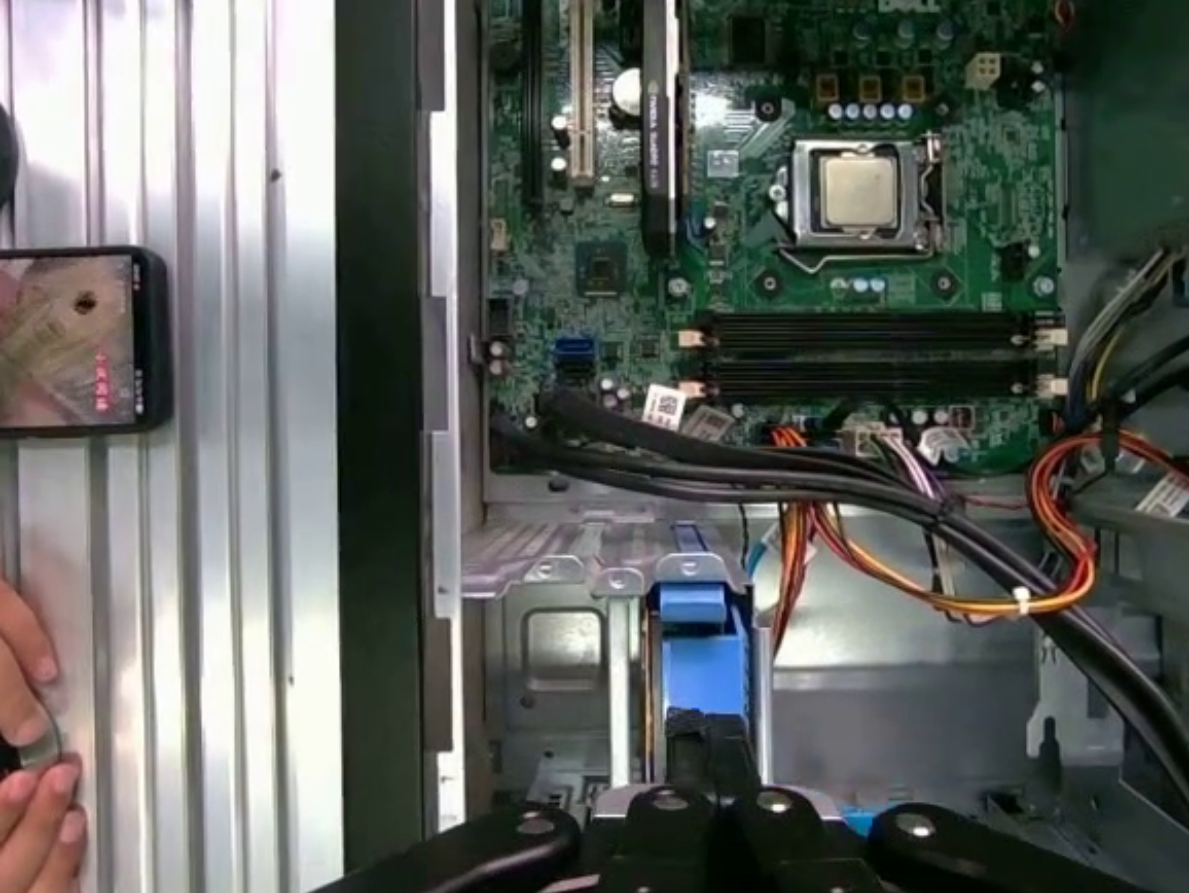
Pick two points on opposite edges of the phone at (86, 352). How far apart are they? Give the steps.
Physical span ~ 7.9 cm
Edge pixels: (86, 247), (86, 435)
Span in the image = 435 - 247 = 188 px
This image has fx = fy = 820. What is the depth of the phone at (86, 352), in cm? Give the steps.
Distance = focal length * physical span / span in the image = 820 * 7.9 / 188 = 34.5 cm
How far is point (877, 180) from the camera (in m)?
0.339
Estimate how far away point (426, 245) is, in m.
0.190
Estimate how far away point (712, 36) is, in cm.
34.3
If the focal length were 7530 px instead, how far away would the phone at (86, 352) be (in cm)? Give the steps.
Distance = focal length * physical span / span in the image = 7530 * 7.9 / 188 = 316.4 cm
